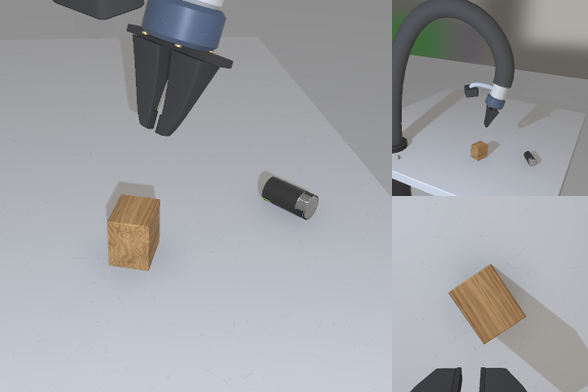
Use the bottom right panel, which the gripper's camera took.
What lateral offset do the fingertips have to make up to be aligned with the block?
right 0.4 centimeters
How far away along the pointing direction is the block from the gripper fingertips?
[A] 32.5 centimeters
[B] 3.4 centimeters
[C] 15.3 centimeters
[D] 7.2 centimeters
D
